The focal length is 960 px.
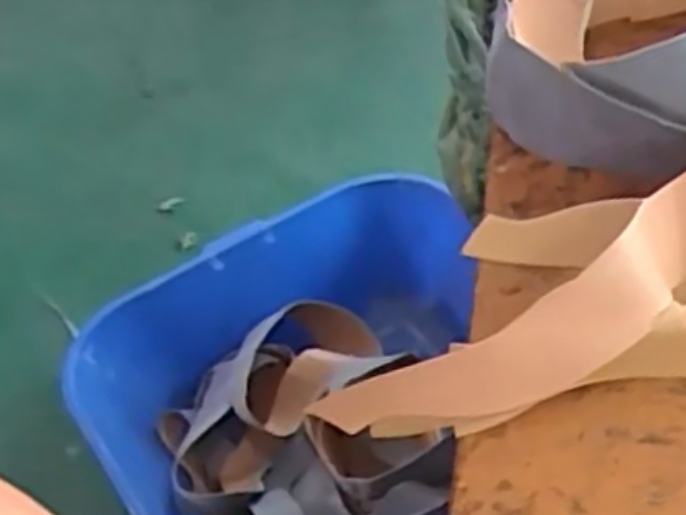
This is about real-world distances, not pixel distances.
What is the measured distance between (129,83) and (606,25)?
1.090 meters

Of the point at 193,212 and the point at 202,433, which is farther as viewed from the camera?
the point at 193,212

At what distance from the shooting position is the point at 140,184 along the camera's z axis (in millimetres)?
1542

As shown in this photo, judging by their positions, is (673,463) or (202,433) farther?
(202,433)

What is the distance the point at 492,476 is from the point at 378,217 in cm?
84.5

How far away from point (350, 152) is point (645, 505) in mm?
1160

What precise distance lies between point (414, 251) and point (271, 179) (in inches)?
13.63

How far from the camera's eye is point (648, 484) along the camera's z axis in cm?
42.1

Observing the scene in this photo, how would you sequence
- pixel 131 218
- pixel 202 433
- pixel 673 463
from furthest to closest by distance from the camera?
pixel 131 218, pixel 202 433, pixel 673 463

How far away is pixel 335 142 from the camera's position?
1.556m

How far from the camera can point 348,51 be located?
5.339ft

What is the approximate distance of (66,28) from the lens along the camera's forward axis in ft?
5.594

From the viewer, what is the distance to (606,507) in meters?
0.418

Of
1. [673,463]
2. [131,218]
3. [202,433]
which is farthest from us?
[131,218]

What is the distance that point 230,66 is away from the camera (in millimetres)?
1629

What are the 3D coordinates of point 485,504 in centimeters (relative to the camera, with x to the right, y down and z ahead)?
(6.3, 11.2, 43.0)

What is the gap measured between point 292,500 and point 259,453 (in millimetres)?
131

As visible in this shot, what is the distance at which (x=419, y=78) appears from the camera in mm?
1547

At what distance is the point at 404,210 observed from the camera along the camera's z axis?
126.5 centimetres

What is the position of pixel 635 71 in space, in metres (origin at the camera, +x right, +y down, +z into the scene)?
(0.154, -0.100, 0.504)

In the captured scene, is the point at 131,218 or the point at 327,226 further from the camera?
the point at 131,218

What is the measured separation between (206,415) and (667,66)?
811 millimetres

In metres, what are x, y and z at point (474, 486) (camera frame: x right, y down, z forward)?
(0.059, 0.105, 0.437)
